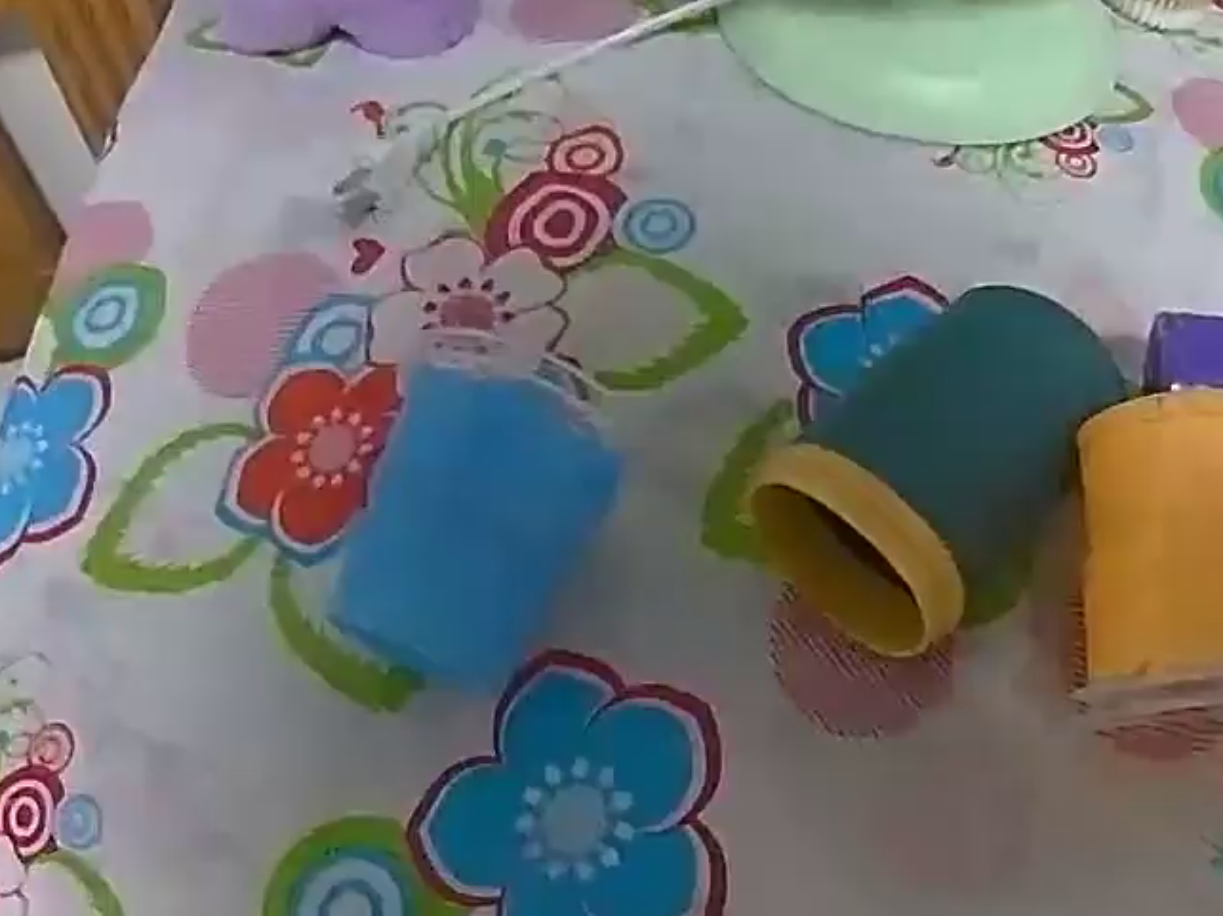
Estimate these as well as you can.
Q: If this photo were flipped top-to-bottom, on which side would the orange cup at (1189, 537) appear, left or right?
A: right
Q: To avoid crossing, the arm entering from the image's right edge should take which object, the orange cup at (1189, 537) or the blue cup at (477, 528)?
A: the orange cup
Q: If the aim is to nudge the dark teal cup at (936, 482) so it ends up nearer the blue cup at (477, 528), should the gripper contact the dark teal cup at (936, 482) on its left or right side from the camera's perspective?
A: right
